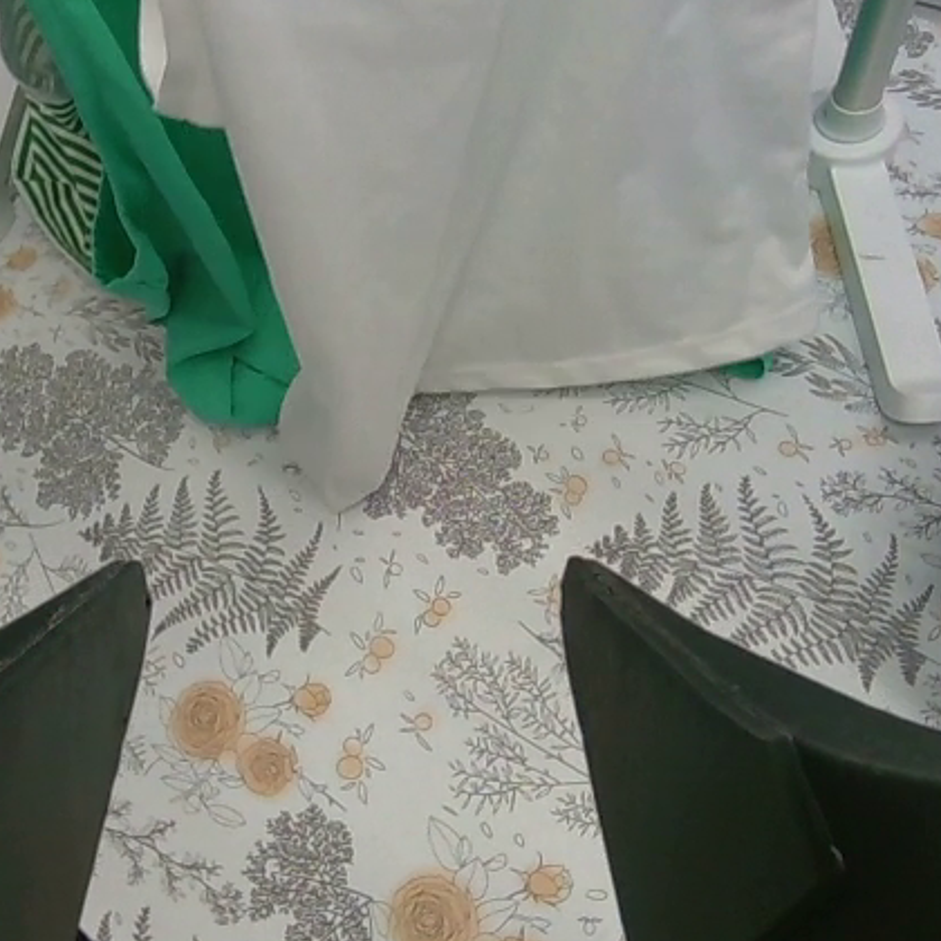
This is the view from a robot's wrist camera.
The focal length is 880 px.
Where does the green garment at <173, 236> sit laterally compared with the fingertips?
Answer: Left: 9.7 centimetres
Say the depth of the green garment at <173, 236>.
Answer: 45.5 centimetres
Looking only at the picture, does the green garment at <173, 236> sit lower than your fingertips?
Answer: No
